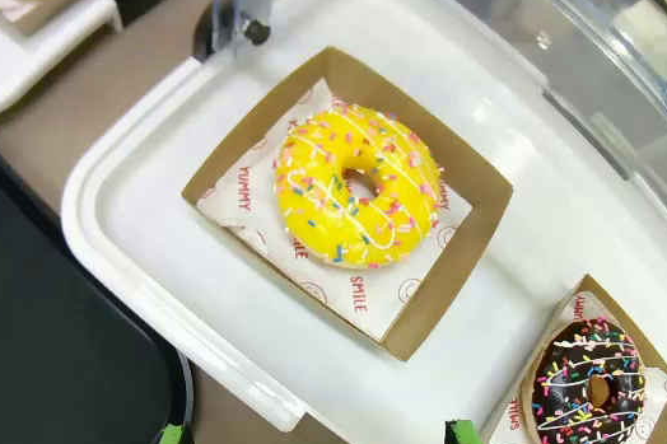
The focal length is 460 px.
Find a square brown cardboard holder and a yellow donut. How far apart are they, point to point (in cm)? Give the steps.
Square brown cardboard holder: at (477, 182), depth ≈ 26.9 cm
Yellow donut: at (353, 233), depth ≈ 22.8 cm
Offset in the image plane ≈ 8.5 cm
Depth offset = 26.9 − 22.8 = 4.1 cm
Total distance = √(offset in the image plane² + depth offset²) = √(8.5² + 4.1²) = 9.4 cm
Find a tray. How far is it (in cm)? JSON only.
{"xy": [225, 311], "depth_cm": 24.0}
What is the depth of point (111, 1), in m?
0.23
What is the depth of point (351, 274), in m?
0.26
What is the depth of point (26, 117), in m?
0.23
